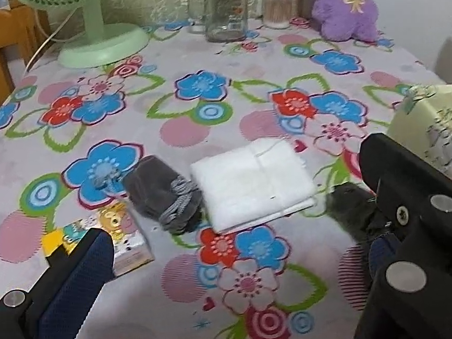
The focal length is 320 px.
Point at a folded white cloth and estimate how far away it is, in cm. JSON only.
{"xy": [255, 184], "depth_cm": 25.0}
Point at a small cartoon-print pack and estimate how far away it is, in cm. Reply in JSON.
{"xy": [126, 239], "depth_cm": 20.5}
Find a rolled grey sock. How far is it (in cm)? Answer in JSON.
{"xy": [163, 194], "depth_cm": 21.6}
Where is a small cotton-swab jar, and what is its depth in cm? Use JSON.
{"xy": [281, 9], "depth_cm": 57.9}
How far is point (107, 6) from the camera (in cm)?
59.2
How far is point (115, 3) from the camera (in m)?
0.593
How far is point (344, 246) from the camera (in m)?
0.228
